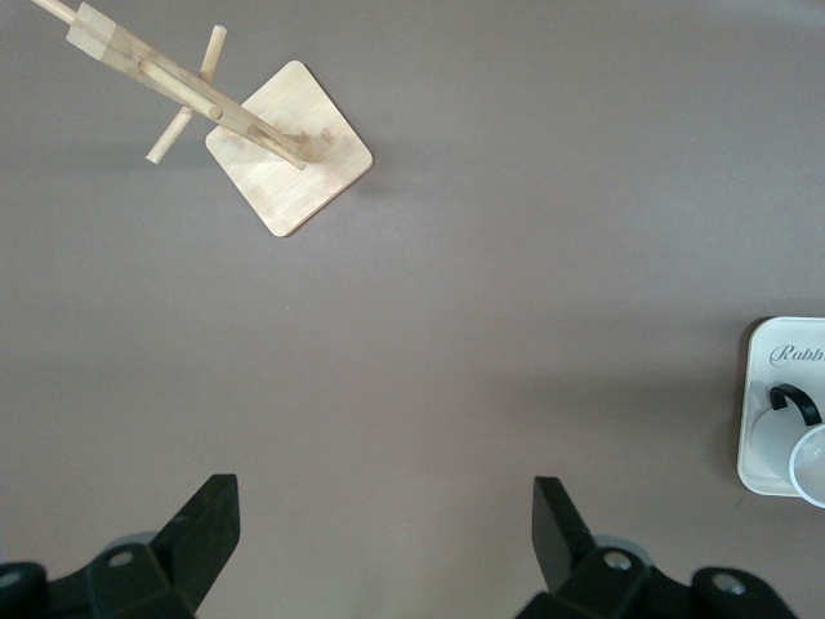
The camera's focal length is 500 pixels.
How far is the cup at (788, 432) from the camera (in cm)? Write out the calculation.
True size ≈ 10.7 cm
Edges: (788, 384), (788, 482)
Apparent size = 482 − 384 = 98 px
Depth = focal length × true size ÷ apparent size = 500 × 10.7 ÷ 98 = 54.6 cm
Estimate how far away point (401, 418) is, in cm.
65.7
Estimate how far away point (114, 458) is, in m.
0.708
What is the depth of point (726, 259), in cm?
59.4
